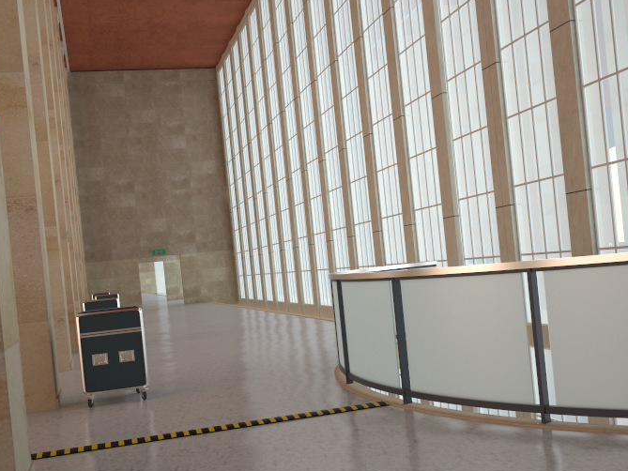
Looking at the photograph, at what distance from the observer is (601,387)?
826 centimetres

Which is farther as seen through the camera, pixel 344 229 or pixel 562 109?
pixel 344 229

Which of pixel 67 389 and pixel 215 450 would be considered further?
pixel 67 389

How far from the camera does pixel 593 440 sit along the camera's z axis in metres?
7.83

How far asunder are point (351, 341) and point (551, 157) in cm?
812

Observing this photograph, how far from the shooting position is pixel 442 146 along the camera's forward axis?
77.9ft

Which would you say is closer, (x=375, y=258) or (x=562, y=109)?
(x=562, y=109)

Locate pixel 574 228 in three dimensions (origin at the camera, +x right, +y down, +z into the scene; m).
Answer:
(5.54, -0.15, 17.42)

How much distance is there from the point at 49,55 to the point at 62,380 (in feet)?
42.9

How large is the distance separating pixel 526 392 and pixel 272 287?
40644mm

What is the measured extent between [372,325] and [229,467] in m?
3.80

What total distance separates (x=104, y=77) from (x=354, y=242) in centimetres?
3436

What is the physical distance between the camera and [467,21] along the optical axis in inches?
863

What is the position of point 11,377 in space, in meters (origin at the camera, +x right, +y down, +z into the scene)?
(-2.82, 1.33, 7.86)

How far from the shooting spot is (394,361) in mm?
10976

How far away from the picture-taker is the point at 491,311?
923cm

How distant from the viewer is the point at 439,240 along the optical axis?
24.8 meters

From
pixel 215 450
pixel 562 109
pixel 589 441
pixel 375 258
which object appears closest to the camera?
pixel 589 441

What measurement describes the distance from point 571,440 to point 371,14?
2326cm

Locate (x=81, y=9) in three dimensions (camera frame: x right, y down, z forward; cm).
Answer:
(-1290, -1252, 4716)

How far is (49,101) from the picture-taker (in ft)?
88.1

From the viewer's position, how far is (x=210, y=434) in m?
10.2

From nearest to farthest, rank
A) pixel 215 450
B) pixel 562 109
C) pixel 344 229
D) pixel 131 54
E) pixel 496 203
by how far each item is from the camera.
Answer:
pixel 215 450
pixel 562 109
pixel 496 203
pixel 344 229
pixel 131 54
